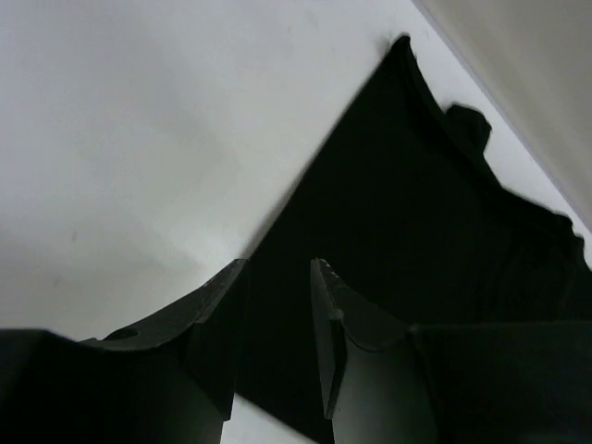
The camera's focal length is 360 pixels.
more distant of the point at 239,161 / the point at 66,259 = point at 239,161
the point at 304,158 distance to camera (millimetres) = 267
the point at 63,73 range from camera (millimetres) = 197
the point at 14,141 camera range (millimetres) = 183
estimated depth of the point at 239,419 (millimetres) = 224
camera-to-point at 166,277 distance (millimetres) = 212
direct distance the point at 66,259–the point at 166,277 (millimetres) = 53
